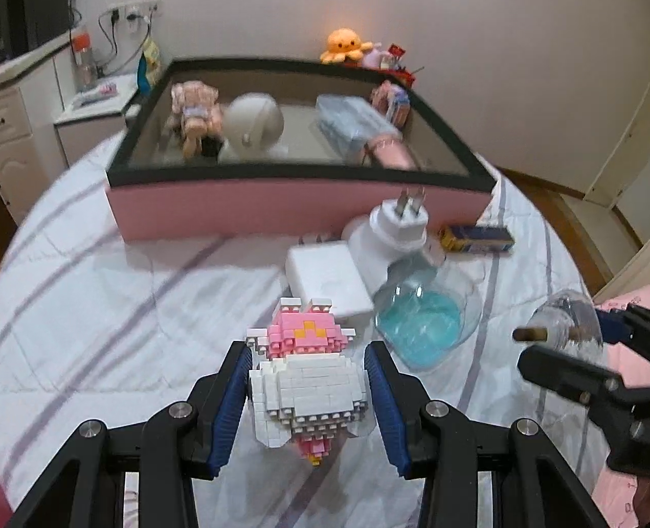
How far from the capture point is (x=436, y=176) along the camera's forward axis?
20.7cm

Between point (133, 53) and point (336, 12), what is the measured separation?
2.903 ft

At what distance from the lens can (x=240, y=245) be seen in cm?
20.6

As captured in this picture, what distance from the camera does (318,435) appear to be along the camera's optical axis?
9.7cm

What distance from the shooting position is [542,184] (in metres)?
2.118

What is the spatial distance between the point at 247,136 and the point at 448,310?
17.7cm

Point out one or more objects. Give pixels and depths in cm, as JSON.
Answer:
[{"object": "white charger block", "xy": [328, 275], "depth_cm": 18.3}, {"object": "blue-liquid bottle", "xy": [420, 311], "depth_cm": 18.2}]

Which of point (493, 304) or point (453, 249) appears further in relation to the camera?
point (453, 249)

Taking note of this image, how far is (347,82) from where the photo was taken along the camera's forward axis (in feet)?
1.164

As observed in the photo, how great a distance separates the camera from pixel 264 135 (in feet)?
0.649

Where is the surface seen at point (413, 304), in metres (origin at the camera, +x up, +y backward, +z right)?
(-0.023, -0.179, 0.052)

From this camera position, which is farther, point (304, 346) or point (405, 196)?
point (405, 196)

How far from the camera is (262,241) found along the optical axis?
0.696 feet

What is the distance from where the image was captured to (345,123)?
0.909 ft

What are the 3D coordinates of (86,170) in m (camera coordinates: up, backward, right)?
(0.089, -0.222, -0.220)

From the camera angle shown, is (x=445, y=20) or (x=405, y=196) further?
(x=445, y=20)

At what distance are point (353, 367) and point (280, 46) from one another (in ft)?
4.656

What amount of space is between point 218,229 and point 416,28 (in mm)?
1499
